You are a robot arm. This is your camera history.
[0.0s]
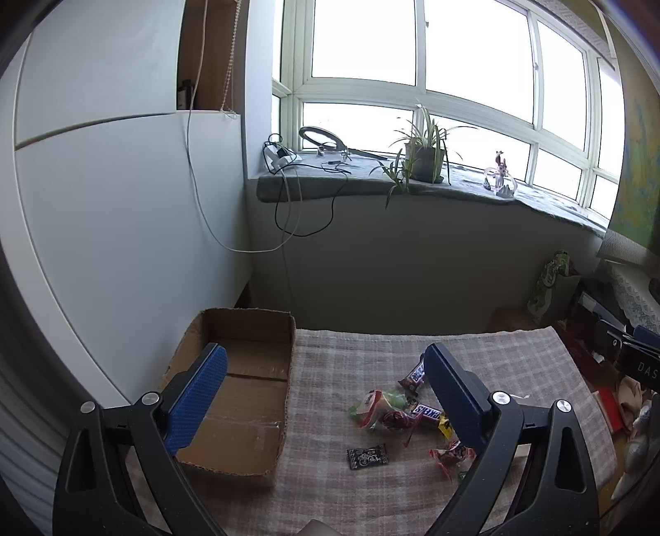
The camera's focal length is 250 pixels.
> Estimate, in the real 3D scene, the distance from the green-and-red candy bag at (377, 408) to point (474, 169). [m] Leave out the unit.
1.513
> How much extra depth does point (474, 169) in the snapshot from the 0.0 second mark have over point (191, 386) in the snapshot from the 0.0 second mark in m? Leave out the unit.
1.177
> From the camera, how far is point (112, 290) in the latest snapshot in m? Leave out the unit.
0.248
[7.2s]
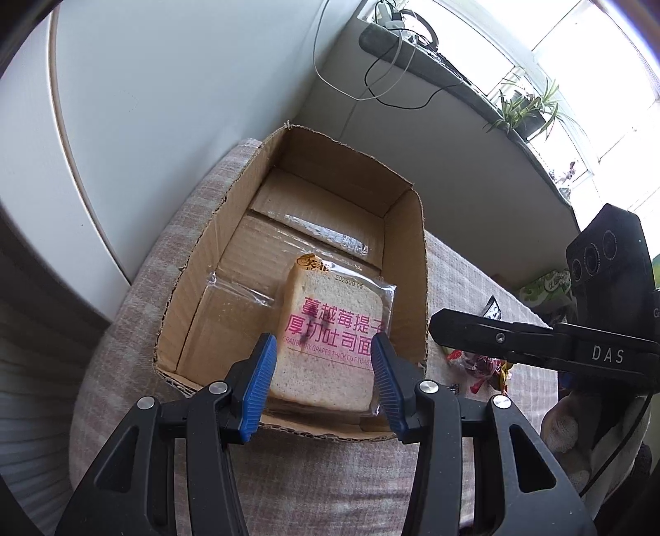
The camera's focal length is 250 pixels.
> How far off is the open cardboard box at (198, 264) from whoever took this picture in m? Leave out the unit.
0.148
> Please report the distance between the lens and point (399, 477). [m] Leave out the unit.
0.177
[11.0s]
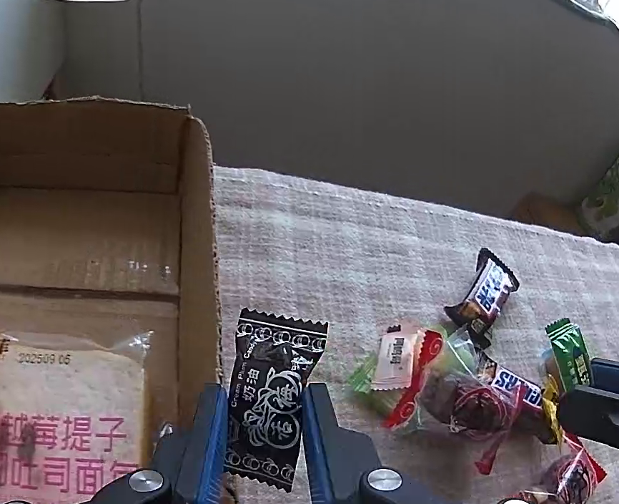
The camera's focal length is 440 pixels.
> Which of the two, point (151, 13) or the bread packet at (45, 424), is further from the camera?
point (151, 13)
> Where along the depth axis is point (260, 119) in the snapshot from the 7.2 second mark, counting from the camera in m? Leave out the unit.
0.331
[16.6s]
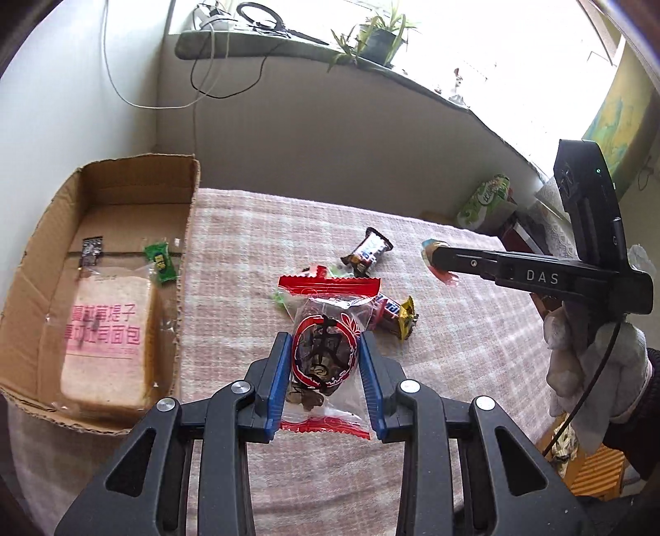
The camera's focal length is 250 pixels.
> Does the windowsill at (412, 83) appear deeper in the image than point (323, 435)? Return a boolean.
True
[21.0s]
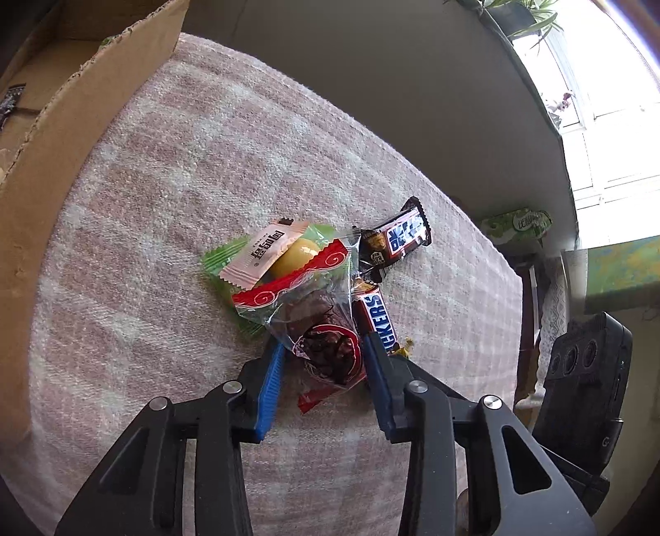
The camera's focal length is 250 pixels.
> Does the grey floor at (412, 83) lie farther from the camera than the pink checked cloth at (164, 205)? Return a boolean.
True
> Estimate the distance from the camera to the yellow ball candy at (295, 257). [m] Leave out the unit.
0.122
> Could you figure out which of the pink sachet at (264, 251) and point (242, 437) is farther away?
pink sachet at (264, 251)
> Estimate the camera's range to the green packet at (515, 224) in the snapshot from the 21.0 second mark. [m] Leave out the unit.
0.694
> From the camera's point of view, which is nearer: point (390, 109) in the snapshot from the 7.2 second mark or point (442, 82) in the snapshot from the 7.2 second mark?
point (442, 82) in the snapshot from the 7.2 second mark
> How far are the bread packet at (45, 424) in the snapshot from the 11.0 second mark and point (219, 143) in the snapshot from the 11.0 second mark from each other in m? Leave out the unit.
0.638
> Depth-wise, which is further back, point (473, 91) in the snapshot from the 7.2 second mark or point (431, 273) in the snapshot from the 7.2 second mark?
point (473, 91) in the snapshot from the 7.2 second mark
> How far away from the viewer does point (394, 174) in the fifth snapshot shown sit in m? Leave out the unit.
0.202
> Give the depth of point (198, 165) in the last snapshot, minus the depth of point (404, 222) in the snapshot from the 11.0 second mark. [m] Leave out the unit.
-0.214
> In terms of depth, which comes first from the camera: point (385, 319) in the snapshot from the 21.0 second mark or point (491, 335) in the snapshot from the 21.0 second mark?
point (385, 319) in the snapshot from the 21.0 second mark
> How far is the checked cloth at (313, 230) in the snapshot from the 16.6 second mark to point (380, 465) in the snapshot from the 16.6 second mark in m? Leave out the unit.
0.264
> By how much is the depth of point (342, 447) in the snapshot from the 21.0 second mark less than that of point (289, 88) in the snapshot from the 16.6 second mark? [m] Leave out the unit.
0.353
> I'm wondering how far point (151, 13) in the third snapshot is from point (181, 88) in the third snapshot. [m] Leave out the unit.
0.131
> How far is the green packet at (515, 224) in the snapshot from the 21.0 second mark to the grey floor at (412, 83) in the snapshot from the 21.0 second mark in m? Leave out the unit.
0.602
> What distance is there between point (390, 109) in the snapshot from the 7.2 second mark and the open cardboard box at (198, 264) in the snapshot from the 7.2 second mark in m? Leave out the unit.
0.603
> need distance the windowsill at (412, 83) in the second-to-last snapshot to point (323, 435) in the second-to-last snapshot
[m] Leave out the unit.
0.767
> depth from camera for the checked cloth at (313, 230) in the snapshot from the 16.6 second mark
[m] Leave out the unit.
0.307
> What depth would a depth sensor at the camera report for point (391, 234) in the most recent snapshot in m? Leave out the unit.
0.158
